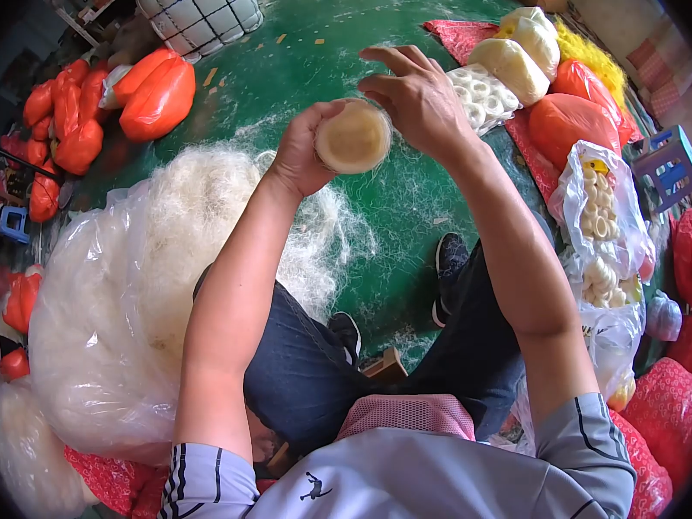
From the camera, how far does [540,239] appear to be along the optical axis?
0.229 metres

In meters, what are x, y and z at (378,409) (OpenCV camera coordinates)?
(0.046, 0.213, 0.333)

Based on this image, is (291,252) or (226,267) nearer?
(226,267)

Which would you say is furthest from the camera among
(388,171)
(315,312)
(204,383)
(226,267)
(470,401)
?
(388,171)

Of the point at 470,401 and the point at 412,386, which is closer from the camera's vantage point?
the point at 470,401

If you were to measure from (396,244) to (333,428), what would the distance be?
0.600 metres

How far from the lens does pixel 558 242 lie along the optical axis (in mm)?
791

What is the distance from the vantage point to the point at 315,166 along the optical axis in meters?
0.307

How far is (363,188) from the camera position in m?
0.876

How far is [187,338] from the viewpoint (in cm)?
24.9

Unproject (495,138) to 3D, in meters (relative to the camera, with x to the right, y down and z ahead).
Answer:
(0.596, -0.481, 0.853)

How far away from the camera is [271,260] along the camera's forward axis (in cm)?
30.1

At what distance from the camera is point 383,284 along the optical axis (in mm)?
824

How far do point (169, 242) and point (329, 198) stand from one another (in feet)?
1.586

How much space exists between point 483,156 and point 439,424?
34.1 centimetres

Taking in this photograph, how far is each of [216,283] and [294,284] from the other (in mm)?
434

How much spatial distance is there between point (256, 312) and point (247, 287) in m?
0.032

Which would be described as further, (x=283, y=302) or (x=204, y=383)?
(x=283, y=302)

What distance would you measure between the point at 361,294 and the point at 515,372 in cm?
55.5

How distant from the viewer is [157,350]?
48.0 centimetres

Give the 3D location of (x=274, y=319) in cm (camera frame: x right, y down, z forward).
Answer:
(-9.9, 8.3, 35.2)

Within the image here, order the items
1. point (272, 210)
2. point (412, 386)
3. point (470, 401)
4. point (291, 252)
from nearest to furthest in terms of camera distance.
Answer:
point (272, 210) → point (470, 401) → point (412, 386) → point (291, 252)

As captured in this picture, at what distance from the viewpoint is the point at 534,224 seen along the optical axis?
0.234m
